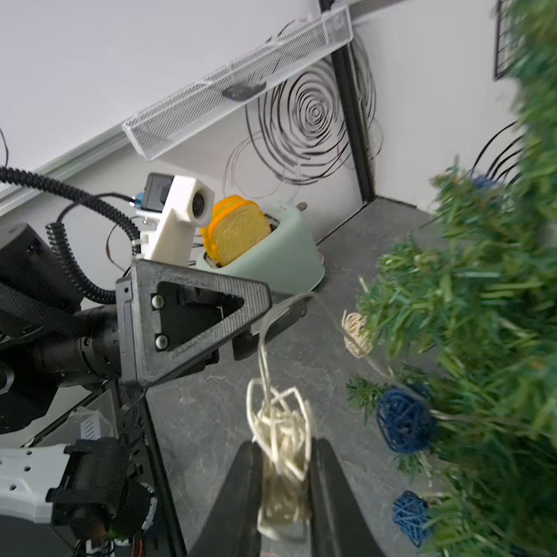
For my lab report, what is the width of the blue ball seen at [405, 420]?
A gripper closing on the blue ball seen at [405, 420] needs an opening of about 0.026 metres.
